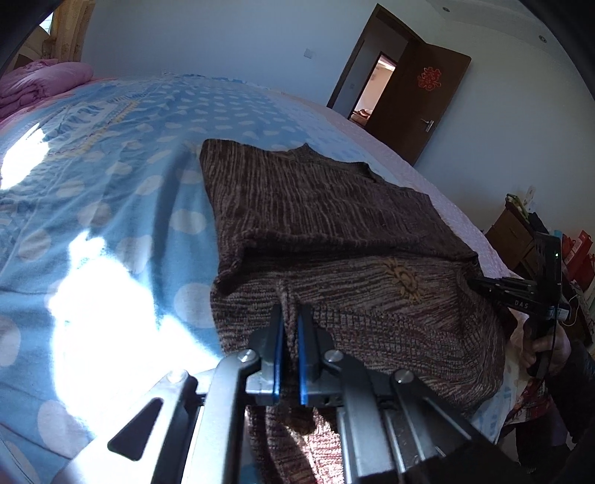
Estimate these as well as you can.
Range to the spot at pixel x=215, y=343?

about 10.6 centimeters

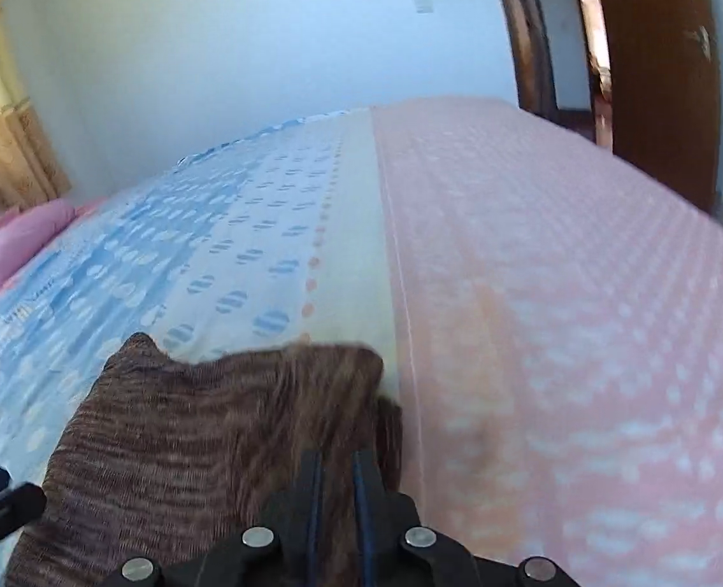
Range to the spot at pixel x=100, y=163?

about 200.1 centimeters

